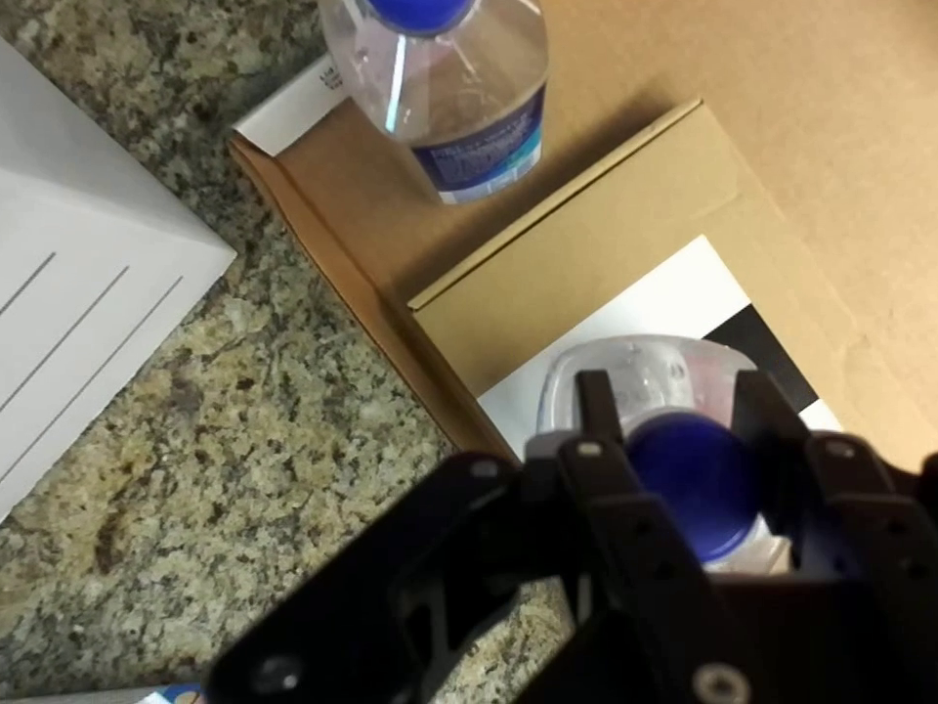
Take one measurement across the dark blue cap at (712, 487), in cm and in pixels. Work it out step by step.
Physical size: about 2.9 cm
Endpoints: (658, 416), (747, 533)
Apparent size = sqrt((747 - 658)^2 + (533 - 416)^2) = 147 px
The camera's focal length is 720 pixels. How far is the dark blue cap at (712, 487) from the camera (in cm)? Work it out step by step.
Distance from the camera = focal length * physical size / apparent size = 720 * 2.9 / 147 = 14.2 cm
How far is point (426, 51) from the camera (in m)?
0.197
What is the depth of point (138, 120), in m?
0.342
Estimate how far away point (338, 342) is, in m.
0.349
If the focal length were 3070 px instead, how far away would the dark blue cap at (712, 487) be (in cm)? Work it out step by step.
Distance from the camera = focal length * physical size / apparent size = 3070 * 2.9 / 147 = 60.6 cm
